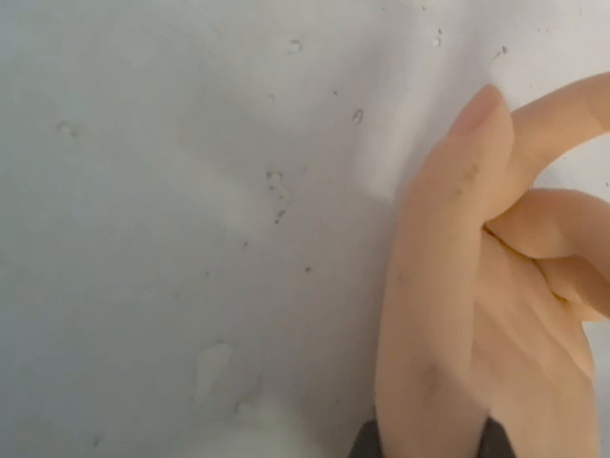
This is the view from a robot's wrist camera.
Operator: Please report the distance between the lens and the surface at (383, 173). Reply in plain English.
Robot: From the viewpoint of this photo, the surface at (383, 173) is 12.2 cm away.
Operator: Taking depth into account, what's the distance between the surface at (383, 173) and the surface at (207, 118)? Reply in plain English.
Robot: Going straight from the surface at (383, 173) to the surface at (207, 118) covers 4.3 cm.
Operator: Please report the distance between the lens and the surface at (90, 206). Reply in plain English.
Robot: The distance from the camera to the surface at (90, 206) is 9.7 cm.
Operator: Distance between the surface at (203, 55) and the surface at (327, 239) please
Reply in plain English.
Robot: A straight line from the surface at (203, 55) to the surface at (327, 239) would be 4.6 cm long.
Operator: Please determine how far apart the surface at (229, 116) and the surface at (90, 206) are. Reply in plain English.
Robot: The Euclidean distance from the surface at (229, 116) to the surface at (90, 206) measures 2.9 cm.
